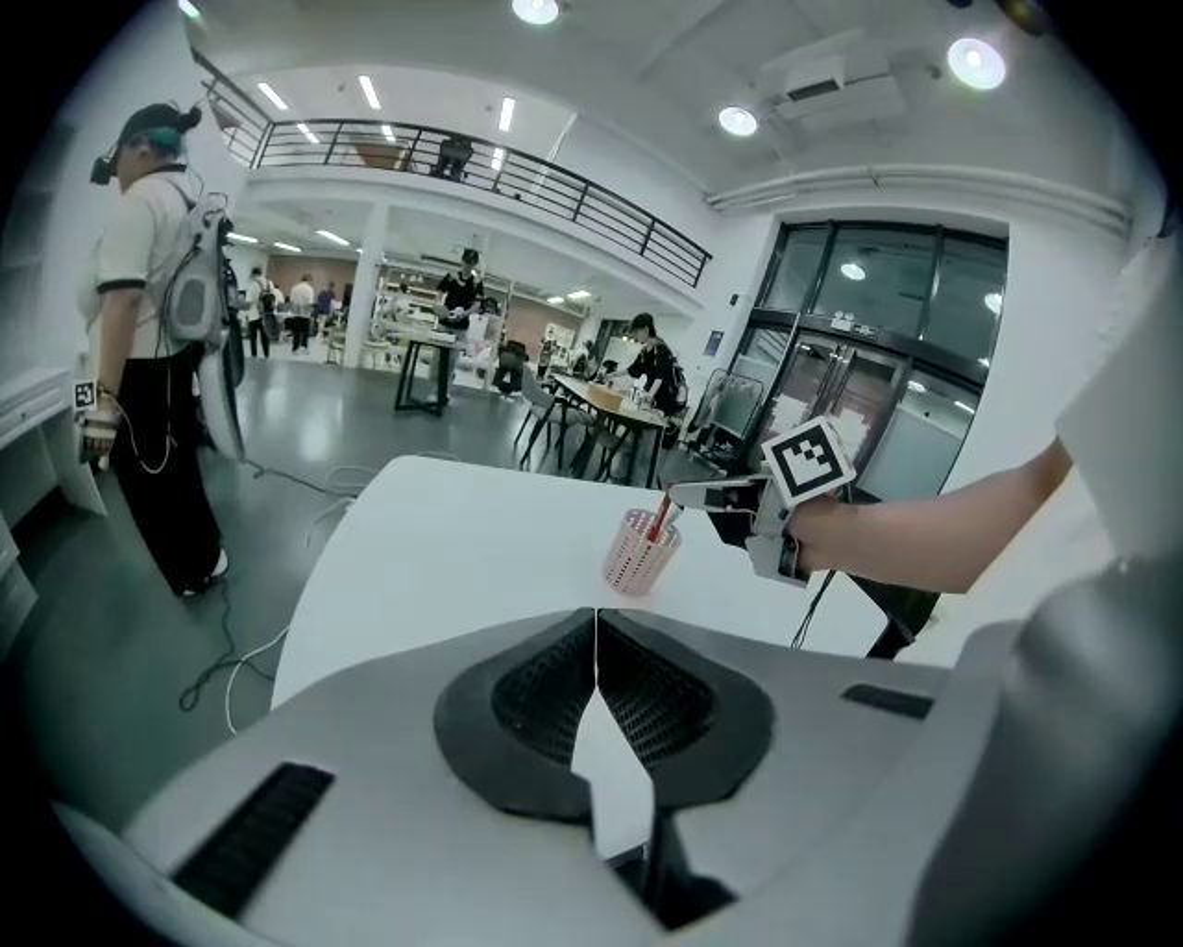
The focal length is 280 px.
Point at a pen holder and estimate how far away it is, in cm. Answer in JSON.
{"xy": [638, 553], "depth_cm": 36.7}
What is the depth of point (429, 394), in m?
3.00
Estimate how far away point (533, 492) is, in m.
0.56
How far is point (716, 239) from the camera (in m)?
4.19
